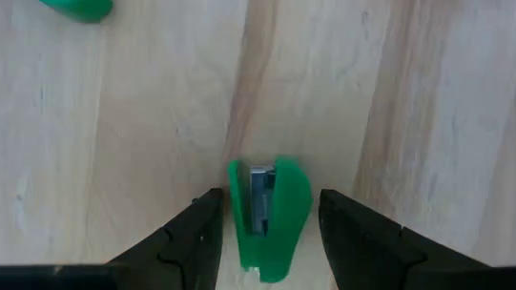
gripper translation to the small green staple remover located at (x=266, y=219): 2 mm to the left, 1 mm down and 12 mm back.
